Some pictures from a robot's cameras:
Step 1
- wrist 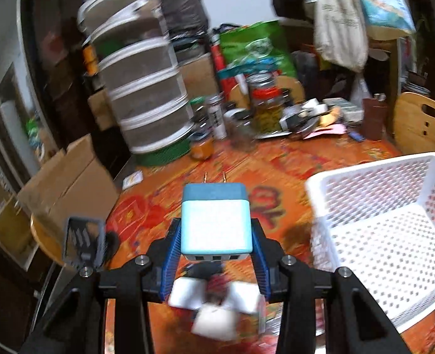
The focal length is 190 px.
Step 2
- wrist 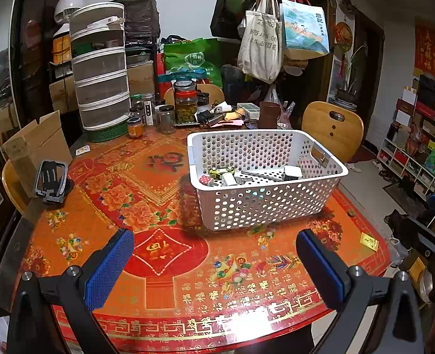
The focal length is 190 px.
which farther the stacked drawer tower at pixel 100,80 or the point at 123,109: The point at 123,109
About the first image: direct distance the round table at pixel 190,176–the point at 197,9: 89.7 cm
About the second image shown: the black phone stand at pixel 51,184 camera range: 38.2 cm
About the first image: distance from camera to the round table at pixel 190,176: 51.8 cm
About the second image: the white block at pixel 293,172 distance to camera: 47.3 cm
